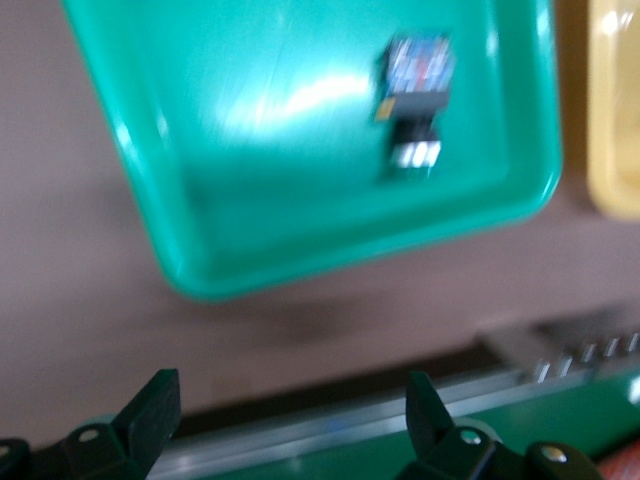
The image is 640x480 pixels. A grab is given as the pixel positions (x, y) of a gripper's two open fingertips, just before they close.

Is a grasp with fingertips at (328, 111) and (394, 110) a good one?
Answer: No

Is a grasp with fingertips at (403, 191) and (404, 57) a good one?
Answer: No

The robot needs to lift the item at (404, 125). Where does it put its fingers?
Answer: [[361, 105], [452, 108]]

